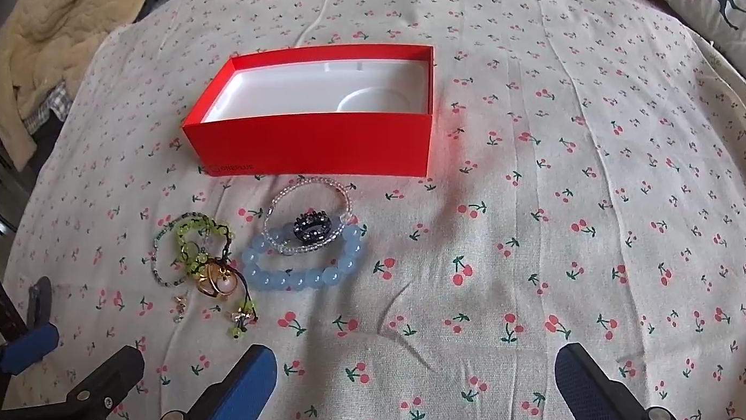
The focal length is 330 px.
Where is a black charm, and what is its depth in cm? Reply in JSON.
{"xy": [313, 225], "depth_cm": 19.9}
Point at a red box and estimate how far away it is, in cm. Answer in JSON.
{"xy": [244, 125], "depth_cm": 18.4}
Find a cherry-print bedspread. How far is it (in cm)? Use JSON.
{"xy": [604, 198], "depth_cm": 22.0}
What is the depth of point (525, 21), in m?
0.346
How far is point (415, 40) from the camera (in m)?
0.295
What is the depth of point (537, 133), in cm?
24.7
